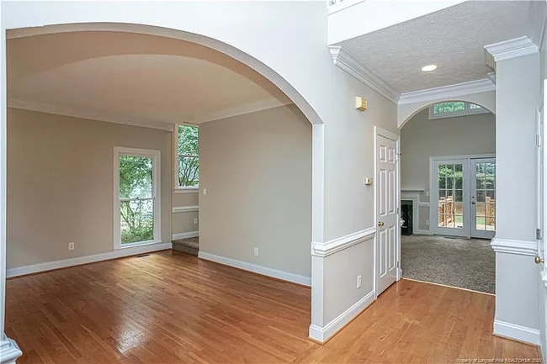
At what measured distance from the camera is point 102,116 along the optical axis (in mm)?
5258

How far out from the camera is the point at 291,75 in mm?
2314

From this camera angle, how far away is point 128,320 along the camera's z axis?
301 cm

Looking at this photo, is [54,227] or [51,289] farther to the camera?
[54,227]

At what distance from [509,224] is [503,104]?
106 centimetres

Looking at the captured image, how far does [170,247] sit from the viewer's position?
6.28 m

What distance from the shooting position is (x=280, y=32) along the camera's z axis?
2254mm

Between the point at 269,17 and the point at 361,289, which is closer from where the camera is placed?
the point at 269,17

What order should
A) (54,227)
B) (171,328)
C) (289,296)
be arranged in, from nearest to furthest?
(171,328), (289,296), (54,227)

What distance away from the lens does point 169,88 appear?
12.6 ft

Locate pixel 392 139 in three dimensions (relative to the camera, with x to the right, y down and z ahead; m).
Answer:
(1.57, -0.57, 4.04)

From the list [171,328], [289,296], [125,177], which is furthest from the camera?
[125,177]

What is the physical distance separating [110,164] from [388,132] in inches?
182

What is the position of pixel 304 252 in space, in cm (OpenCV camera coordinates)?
(41, 94, 409)

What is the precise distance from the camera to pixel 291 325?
2.89 metres

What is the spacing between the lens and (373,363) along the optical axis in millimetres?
2297

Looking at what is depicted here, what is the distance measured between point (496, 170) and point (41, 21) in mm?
3360

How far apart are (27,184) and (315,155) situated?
4.42 meters

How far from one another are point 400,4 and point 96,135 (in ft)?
16.4

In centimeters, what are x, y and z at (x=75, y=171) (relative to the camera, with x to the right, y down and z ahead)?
(-324, -17, 501)

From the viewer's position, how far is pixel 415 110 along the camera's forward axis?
4.13 m

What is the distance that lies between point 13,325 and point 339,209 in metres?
3.26
